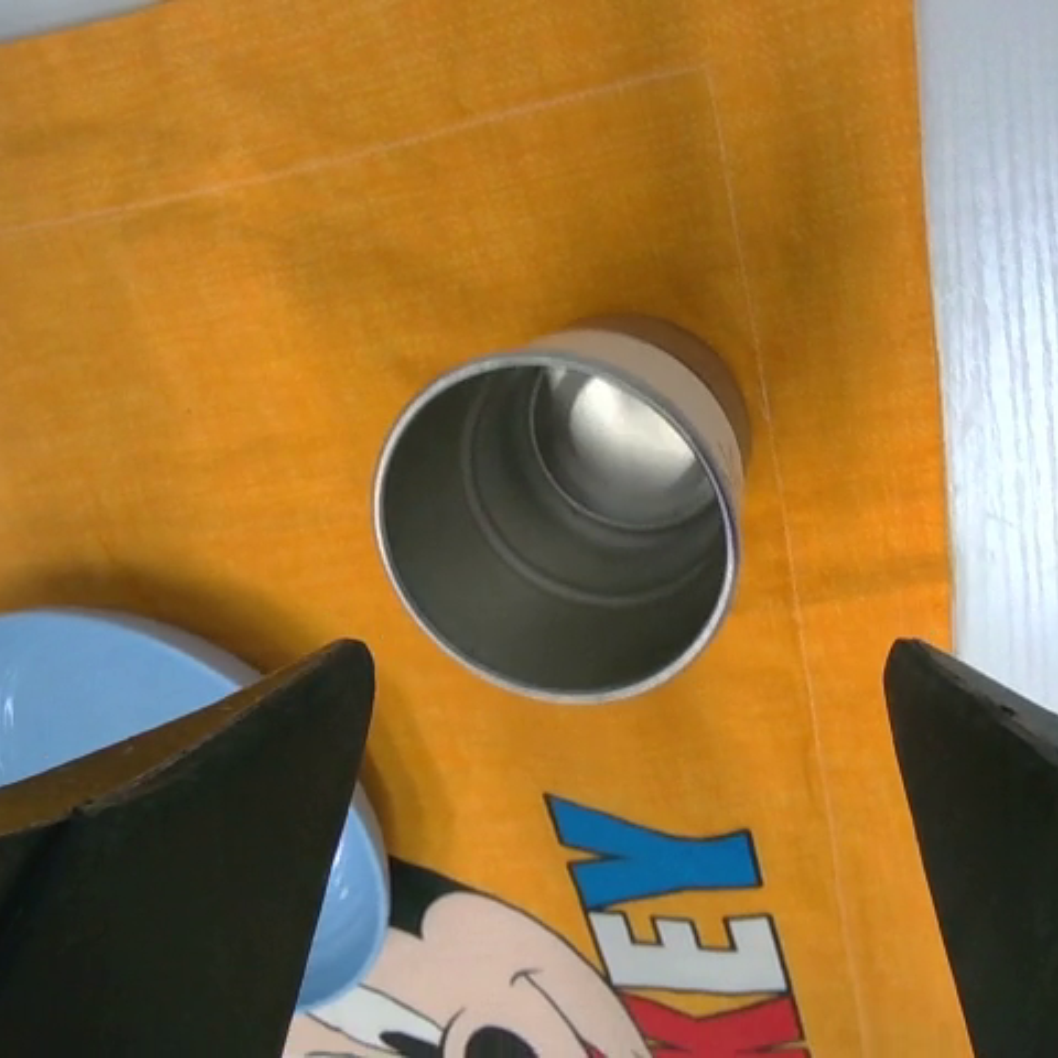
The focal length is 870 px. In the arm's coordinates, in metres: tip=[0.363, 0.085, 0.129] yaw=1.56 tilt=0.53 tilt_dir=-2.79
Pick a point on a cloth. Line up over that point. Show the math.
Cloth: pixel (234, 221)
Going straight down, the gripper lands at: (707, 473)
Offset right in the picture ≈ -0.140 m
Offset up in the picture ≈ 0.065 m
Picture right, in the arm's axes = (cos(yaw), sin(yaw)) = (cos(1.56), sin(1.56)) = (0.011, 1.000)
Picture up, in the arm's axes = (-sin(yaw), cos(yaw)) = (-1.000, 0.011)
Move = offset right × picture right + offset up × picture up = -0.140 × (0.011, 1.000) + 0.065 × (-1.000, 0.011) = (-0.067, -0.139) m
Goal = tip + move = (0.363, 0.085) + (-0.067, -0.139) = (0.296, -0.054) m
Distance to move = √((-0.067)² + (-0.139)²) = 0.154 m
Already lined up (within 0.02 m)? 0.154 ≥ 0.02, so no
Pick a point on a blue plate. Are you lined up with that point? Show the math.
Blue plate: pixel (47, 688)
Going straight down, the gripper lands at: (707, 473)
Offset right in the picture ≈ -0.255 m
Offset up in the picture ≈ -0.107 m
Picture right, in the arm's axes = (cos(yaw), sin(yaw)) = (cos(1.56), sin(1.56)) = (0.011, 1.000)
Picture up, in the arm's axes = (-sin(yaw), cos(yaw)) = (-1.000, 0.011)
Move = offset right × picture right + offset up × picture up = -0.255 × (0.011, 1.000) + (-0.107) × (-1.000, 0.011) = (0.104, -0.256) m
Goal = tip + move = (0.363, 0.085) + (0.104, -0.256) = (0.467, -0.171) m
Distance to move = √(0.104² + (-0.256)²) = 0.276 m
Lined up (within 0.02 m)? 0.276 ≥ 0.02, so no
